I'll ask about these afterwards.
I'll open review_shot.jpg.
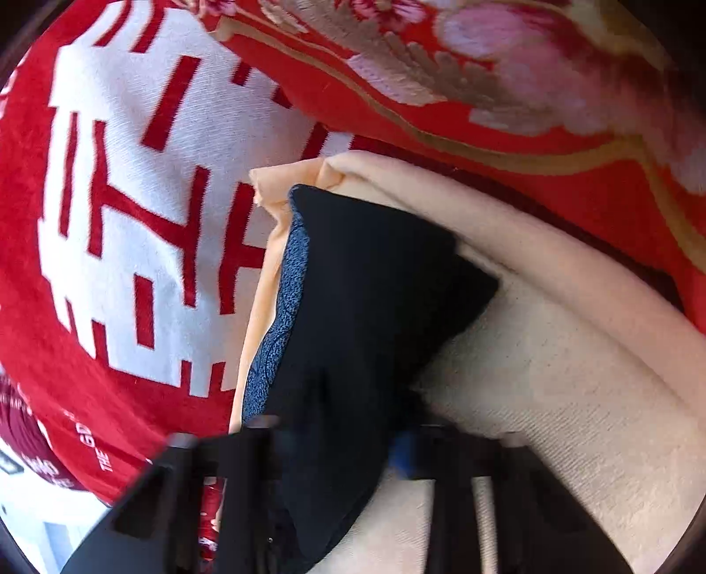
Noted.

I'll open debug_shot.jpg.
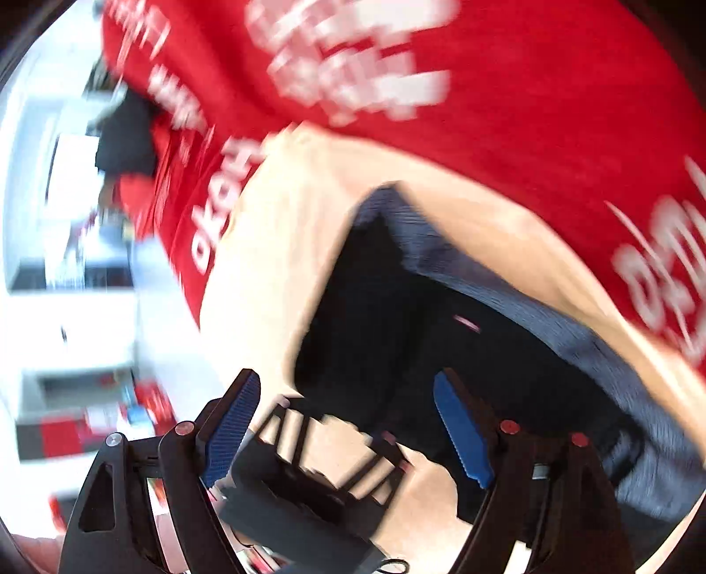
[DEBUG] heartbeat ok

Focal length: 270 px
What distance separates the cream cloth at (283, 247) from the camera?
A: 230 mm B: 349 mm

B

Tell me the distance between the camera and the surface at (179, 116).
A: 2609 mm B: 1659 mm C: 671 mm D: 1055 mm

C

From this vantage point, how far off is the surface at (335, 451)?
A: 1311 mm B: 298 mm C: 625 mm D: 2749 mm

B

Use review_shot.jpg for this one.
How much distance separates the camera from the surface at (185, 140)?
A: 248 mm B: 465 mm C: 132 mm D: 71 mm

C

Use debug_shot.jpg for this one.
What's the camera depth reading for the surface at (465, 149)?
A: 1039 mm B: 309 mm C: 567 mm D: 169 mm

D

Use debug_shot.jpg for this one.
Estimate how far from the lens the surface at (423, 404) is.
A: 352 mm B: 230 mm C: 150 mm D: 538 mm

B

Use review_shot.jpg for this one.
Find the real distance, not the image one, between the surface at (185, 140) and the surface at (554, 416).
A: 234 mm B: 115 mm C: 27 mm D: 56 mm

A

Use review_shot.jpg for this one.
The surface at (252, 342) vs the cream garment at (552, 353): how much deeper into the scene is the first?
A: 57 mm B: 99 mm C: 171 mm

C

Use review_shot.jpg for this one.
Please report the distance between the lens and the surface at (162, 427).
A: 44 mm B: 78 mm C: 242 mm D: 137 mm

C

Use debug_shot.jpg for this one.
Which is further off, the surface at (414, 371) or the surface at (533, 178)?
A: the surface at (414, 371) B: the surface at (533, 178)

A

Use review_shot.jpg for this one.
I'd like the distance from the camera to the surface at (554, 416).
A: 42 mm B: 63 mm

B

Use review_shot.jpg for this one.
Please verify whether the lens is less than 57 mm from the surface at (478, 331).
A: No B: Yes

A

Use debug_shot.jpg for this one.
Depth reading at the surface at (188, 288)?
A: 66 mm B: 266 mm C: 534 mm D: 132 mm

C

